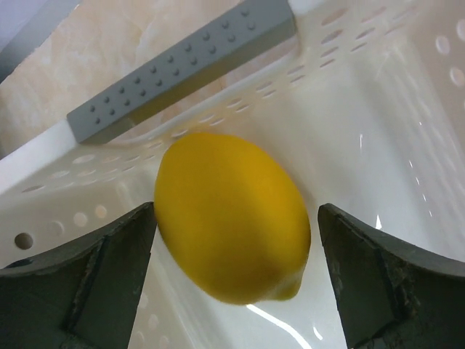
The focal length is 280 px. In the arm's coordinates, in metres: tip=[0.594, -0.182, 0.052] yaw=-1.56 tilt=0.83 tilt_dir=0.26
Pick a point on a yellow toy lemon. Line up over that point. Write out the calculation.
Yellow toy lemon: pixel (231, 214)
Going straight down, the gripper lands at: (238, 211)
Offset right in the image ≈ 0.004 m
Offset up in the image ≈ 0.004 m
Image right, in the arm's axes = (cos(yaw), sin(yaw)) = (cos(-1.56), sin(-1.56)) = (0.011, -1.000)
Image up, in the arm's axes = (-sin(yaw), cos(yaw)) = (1.000, 0.011)
Move = offset right × image right + offset up × image up = 0.004 × (0.011, -1.000) + 0.004 × (1.000, 0.011) = (0.004, -0.004) m
Goal = tip + move = (0.594, -0.182) + (0.004, -0.004) = (0.598, -0.186) m
Length of the move = √(0.004² + (-0.004)²) = 0.006 m
Lined up before moving (within 0.02 m)? 0.006 < 0.02, so yes
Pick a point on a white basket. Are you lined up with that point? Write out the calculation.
White basket: pixel (359, 112)
Going straight down, the gripper lands at: (238, 211)
Offset right in the image ≈ 0.060 m
Offset up in the image ≈ 0.051 m
Image right, in the arm's axes = (cos(yaw), sin(yaw)) = (cos(-1.56), sin(-1.56)) = (0.011, -1.000)
Image up, in the arm's axes = (-sin(yaw), cos(yaw)) = (1.000, 0.011)
Move = offset right × image right + offset up × image up = 0.060 × (0.011, -1.000) + 0.051 × (1.000, 0.011) = (0.052, -0.059) m
Goal = tip + move = (0.594, -0.182) + (0.052, -0.059) = (0.646, -0.241) m
Length of the move = √(0.052² + (-0.059)²) = 0.079 m
Lined up (within 0.02 m)? 0.079 ≥ 0.02, so no
